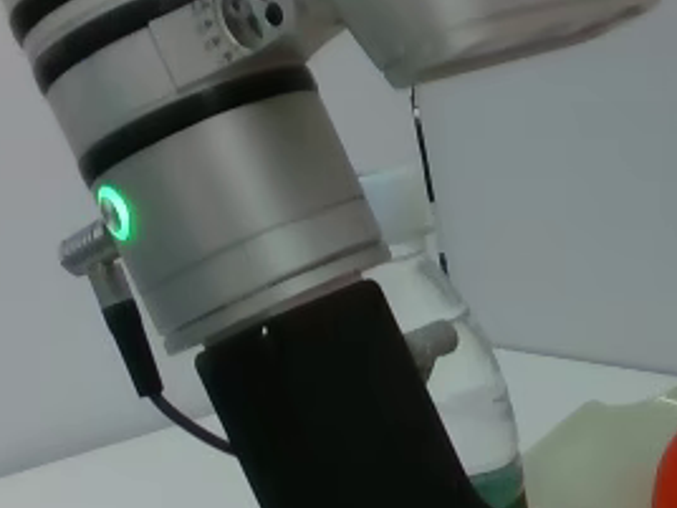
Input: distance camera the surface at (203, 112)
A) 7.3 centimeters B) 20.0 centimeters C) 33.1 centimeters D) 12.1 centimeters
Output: C
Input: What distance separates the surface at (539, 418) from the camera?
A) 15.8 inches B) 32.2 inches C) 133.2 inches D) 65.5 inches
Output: B
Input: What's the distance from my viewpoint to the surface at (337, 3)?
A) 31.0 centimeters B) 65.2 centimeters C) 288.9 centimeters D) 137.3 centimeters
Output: A
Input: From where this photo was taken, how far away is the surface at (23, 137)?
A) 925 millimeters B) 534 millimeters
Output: A
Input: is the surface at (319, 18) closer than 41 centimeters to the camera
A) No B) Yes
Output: B
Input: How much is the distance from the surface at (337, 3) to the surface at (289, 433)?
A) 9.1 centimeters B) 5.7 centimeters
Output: A
